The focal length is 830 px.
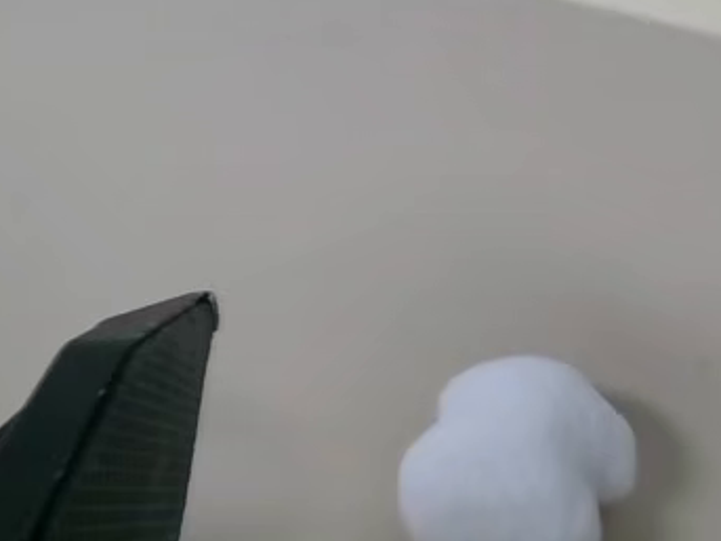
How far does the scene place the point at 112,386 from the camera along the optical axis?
0.074 m

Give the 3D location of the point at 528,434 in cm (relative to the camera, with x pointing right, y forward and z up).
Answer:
(4.5, 22.4, -4.4)

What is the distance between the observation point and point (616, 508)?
0.245 meters

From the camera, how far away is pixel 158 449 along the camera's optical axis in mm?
83

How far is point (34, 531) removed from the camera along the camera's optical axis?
6.1 cm

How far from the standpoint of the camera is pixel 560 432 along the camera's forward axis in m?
0.226

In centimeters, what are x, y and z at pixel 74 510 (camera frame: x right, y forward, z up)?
(-2.2, 6.5, -1.8)

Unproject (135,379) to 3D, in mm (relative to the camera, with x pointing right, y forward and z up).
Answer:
(-21, 78, -10)

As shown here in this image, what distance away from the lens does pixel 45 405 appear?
72mm

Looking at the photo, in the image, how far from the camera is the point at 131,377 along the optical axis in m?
0.077

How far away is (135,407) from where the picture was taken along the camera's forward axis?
0.077m

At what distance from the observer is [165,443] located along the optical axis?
85 mm
